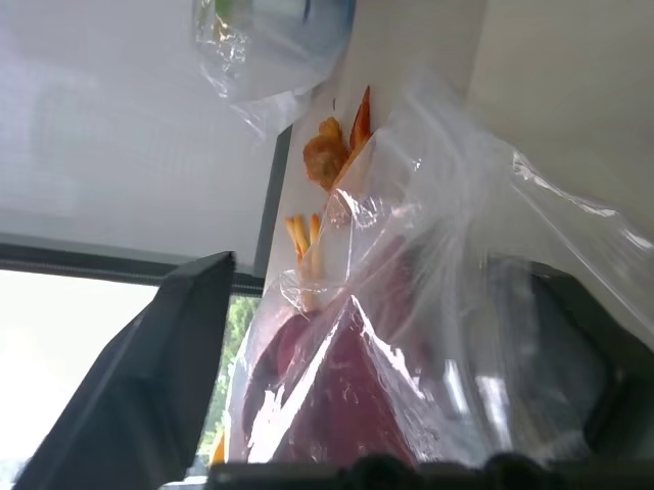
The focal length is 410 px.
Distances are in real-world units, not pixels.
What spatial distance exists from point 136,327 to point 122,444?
0.019 m

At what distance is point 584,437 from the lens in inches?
2.94

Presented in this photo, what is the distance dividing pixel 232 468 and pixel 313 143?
275 mm

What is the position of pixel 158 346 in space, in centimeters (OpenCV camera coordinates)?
(-2.8, 1.7, 6.7)

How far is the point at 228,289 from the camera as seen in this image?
105mm

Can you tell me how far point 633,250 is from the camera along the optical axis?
0.270 feet

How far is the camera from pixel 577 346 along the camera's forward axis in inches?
2.94

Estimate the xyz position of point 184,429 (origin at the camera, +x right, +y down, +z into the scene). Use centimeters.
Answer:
(-2.6, 3.4, 7.4)

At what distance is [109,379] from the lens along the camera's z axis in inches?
2.48

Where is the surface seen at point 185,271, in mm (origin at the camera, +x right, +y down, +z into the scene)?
(-30, 5, 86)

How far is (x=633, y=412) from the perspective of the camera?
6.6cm

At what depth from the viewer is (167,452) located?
7.0cm

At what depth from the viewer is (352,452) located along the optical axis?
0.120 meters

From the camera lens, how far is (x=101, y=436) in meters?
0.061

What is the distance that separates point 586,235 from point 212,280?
0.084 metres

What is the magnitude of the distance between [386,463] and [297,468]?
0.013m

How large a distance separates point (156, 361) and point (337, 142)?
0.837 feet
